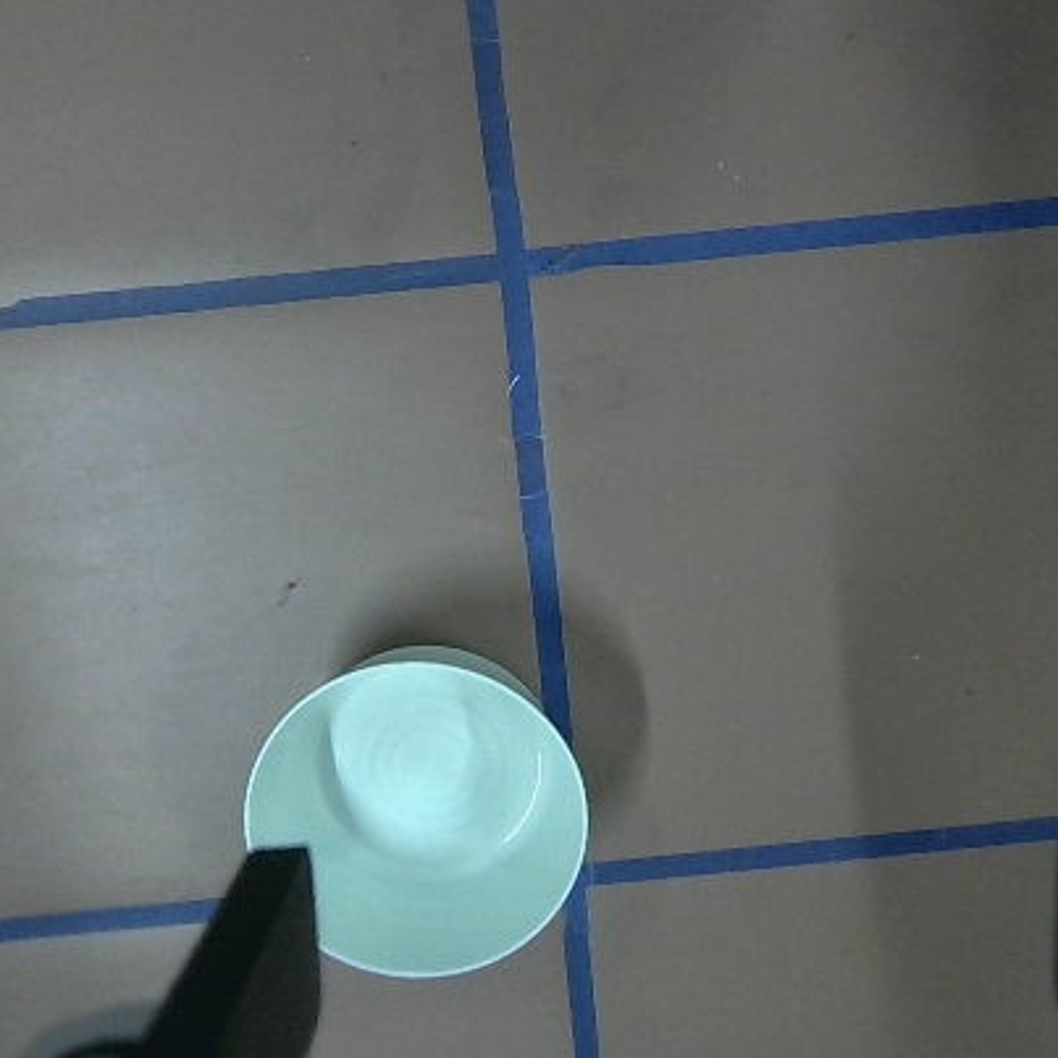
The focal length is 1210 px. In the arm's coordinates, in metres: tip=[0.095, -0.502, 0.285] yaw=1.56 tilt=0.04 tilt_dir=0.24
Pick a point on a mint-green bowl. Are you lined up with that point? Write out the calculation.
Mint-green bowl: at (421, 775)
Where the gripper would land: (616, 482)
Offset right in the image ~ -0.076 m
Offset up in the image ~ -0.115 m
Image right, in the arm's axes = (cos(yaw), sin(yaw)) = (cos(1.56), sin(1.56)) = (0.011, 1.000)
Image up, in the arm's axes = (-sin(yaw), cos(yaw)) = (-1.000, 0.011)
Move = offset right * image right + offset up * image up = -0.076 * (0.011, 1.000) + (-0.115) * (-1.000, 0.011) = (0.114, -0.077) m
Goal = tip + move = (0.095, -0.502) + (0.114, -0.077) = (0.209, -0.579) m
Distance to move = sqrt(0.114**2 + (-0.077)**2) = 0.138 m
Lined up (within 0.02 m)? 0.138 >= 0.02, so no
